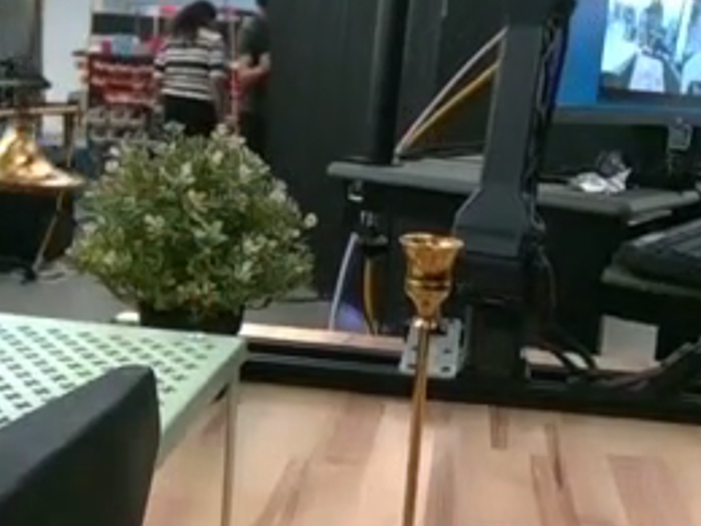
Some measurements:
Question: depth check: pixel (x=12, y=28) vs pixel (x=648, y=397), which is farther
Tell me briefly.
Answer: Between pixel (x=648, y=397) and pixel (x=12, y=28), the one that lies farther from the camera is pixel (x=12, y=28).

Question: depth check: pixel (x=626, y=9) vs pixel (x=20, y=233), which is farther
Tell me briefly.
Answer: Between pixel (x=20, y=233) and pixel (x=626, y=9), the one that lies farther from the camera is pixel (x=20, y=233).

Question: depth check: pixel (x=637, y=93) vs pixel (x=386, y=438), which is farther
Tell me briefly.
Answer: Between pixel (x=386, y=438) and pixel (x=637, y=93), the one that lies farther from the camera is pixel (x=637, y=93).

